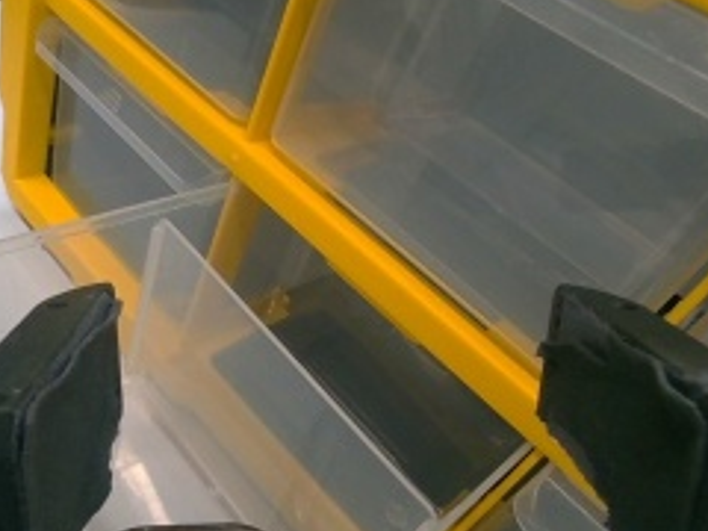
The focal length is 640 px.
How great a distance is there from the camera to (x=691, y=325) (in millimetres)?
140

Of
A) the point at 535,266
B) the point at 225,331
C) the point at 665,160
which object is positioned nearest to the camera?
the point at 665,160

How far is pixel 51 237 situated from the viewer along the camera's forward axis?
0.161 m

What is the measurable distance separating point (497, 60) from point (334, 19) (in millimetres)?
48

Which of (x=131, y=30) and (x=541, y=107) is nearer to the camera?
(x=541, y=107)

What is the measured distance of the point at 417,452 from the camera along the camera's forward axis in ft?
0.633

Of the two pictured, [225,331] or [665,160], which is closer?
[665,160]

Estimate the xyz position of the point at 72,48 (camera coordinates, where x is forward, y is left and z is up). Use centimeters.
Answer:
(24.0, 11.0, 8.5)

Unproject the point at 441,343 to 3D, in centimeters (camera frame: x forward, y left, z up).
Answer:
(17.2, -2.2, -2.1)

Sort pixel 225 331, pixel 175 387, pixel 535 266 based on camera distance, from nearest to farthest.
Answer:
1. pixel 535 266
2. pixel 225 331
3. pixel 175 387

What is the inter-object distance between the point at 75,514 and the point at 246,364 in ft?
0.346

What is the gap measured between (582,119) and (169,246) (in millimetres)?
115

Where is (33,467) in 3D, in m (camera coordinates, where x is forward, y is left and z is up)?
(0.062, 0.033, -0.021)

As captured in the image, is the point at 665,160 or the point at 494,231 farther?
the point at 494,231

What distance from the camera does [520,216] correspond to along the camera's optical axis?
156 mm

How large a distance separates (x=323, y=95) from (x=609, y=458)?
0.127 meters

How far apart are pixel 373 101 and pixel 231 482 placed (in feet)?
0.419

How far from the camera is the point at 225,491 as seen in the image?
21.0cm

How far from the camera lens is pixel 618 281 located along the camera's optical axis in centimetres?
14.6

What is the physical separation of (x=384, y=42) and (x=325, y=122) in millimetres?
29

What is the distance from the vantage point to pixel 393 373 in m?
0.193

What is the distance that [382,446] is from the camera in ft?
0.662

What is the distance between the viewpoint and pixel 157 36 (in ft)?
0.705
